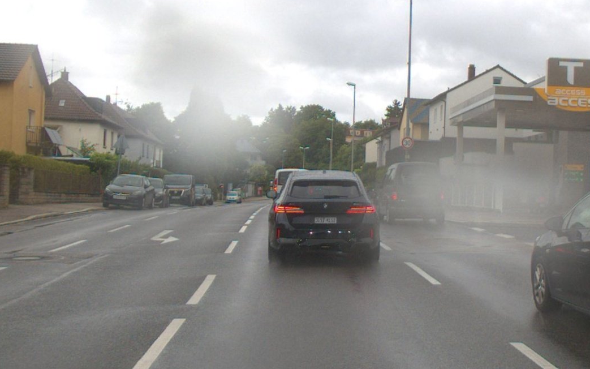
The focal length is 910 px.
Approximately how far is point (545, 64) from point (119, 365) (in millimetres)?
25008

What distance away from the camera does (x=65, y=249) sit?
18128 mm

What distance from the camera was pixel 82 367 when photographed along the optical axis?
725 cm

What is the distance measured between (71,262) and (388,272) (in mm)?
5248

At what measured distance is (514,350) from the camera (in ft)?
25.0

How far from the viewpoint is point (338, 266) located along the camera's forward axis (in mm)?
14386

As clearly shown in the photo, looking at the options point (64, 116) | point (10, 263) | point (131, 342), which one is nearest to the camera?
point (131, 342)

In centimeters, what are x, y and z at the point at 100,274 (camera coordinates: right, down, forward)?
(-286, 127, 1376)

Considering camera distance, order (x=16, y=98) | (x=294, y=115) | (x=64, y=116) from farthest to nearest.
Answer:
1. (x=64, y=116)
2. (x=16, y=98)
3. (x=294, y=115)

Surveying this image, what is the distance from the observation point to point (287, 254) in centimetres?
1448

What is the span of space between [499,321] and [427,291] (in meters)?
2.39

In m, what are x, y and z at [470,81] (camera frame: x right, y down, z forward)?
(15.22, -8.52, 78.46)

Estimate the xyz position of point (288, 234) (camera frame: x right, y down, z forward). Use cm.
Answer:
(-9, 73, 1427)

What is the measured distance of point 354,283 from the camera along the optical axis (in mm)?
14294

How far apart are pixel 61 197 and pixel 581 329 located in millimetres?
34867

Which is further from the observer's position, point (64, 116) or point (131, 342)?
point (64, 116)

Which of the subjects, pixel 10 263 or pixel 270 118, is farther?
pixel 10 263

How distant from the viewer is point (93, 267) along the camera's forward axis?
1483cm

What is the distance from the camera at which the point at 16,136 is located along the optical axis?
57448 mm

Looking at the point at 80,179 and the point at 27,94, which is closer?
the point at 80,179

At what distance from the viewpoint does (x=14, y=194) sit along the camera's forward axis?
3616 centimetres

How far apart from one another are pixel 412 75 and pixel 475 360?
3836 centimetres

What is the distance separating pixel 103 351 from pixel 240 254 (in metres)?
8.93
